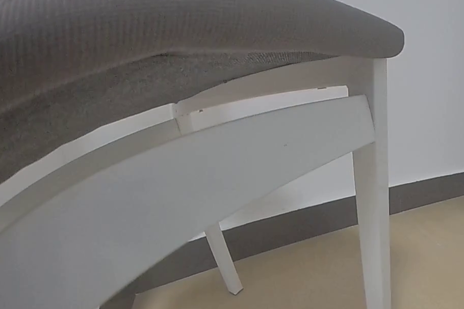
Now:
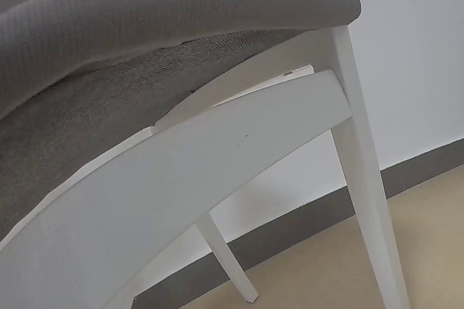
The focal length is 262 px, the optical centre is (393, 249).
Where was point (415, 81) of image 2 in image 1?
[430, 110]
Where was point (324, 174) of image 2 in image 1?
[333, 185]
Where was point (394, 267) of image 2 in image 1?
[384, 284]
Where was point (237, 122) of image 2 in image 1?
[281, 131]
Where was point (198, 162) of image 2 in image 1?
[243, 161]
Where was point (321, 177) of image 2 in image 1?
[331, 187]
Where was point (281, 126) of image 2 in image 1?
[315, 141]
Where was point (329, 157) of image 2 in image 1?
[336, 167]
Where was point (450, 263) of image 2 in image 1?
[435, 289]
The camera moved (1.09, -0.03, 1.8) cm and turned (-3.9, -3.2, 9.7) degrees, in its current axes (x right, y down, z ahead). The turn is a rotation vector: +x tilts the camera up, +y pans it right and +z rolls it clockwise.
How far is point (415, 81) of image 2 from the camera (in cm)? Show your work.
In image 1: (430, 110)
Lens distortion: too large to triangulate
Depth ≈ 64.0 cm
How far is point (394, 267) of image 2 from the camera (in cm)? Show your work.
In image 1: (384, 284)
Lens distortion: small
Corrected for the turn = (384, 284) rotated by (3.9, 3.2, -9.7) degrees = (403, 266)
Shift in x = 403 - 394 = 9 px, too small to triangulate
Depth ≈ 30.4 cm
